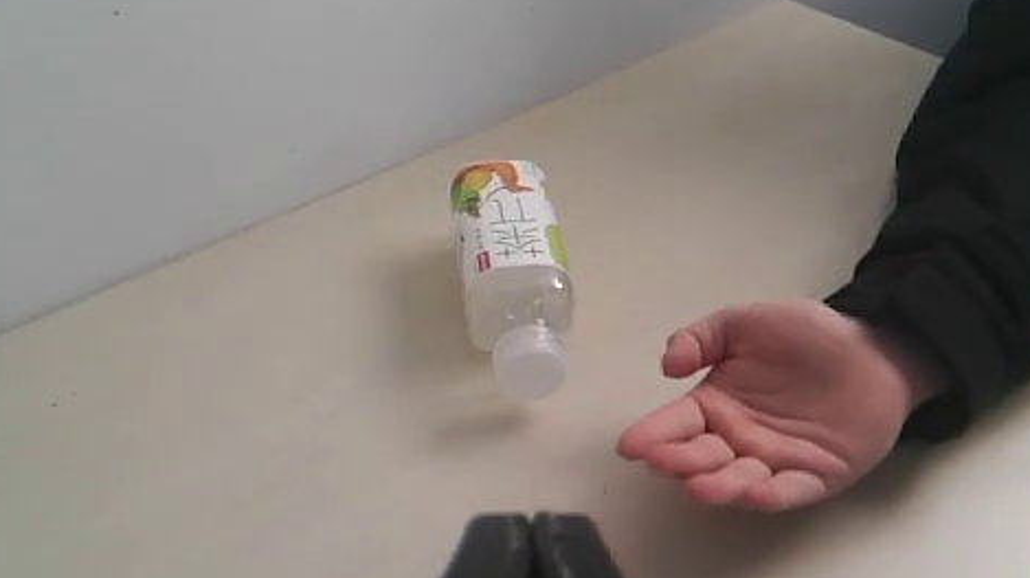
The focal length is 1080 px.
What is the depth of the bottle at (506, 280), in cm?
59.1
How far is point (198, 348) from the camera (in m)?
0.63
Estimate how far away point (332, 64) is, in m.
0.71
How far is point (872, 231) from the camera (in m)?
0.73
